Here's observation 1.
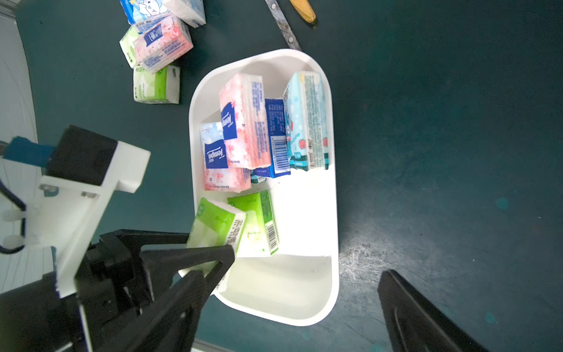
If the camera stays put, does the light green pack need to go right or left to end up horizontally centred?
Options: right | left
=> right
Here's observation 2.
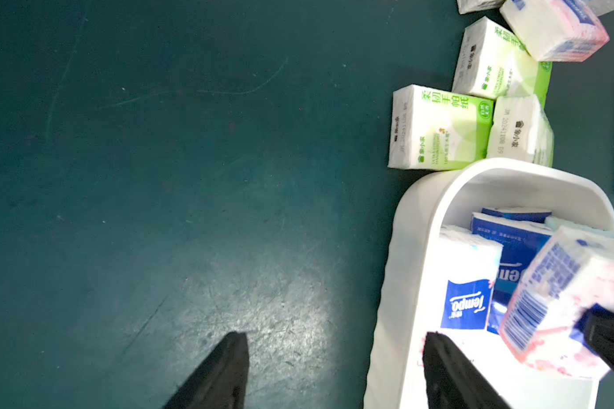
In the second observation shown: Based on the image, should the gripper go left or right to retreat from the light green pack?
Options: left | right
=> left
